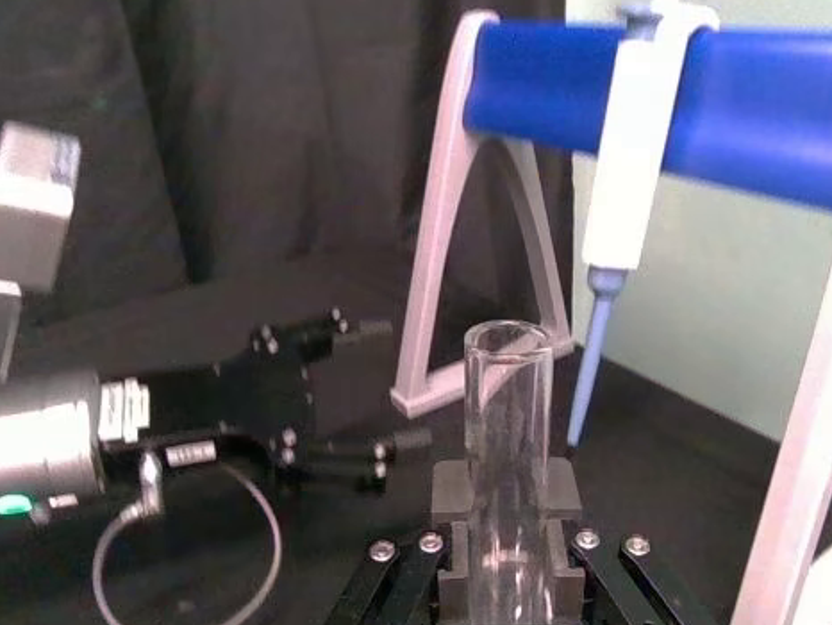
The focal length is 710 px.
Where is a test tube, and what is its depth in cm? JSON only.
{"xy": [495, 579], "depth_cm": 14.3}
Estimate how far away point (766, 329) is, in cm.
82.1
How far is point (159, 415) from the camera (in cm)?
32.2
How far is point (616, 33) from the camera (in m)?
0.363
